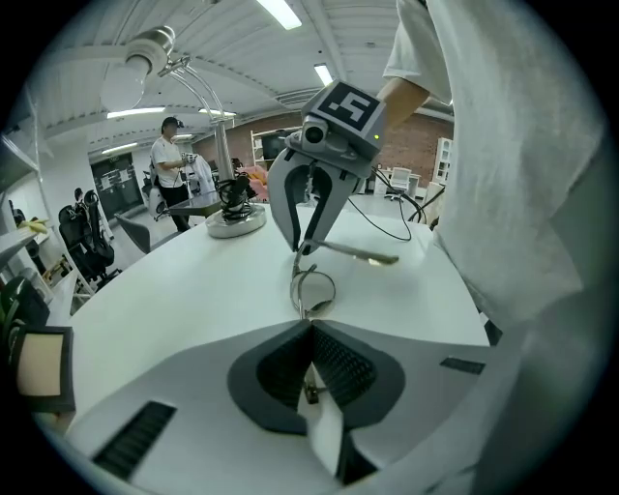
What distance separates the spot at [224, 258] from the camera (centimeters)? 23.2
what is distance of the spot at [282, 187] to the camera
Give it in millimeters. 140
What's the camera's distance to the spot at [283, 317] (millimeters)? 144
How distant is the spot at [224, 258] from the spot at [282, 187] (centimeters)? 17.1
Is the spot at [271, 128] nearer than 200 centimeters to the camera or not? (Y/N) N
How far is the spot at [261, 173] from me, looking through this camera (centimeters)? 290.9
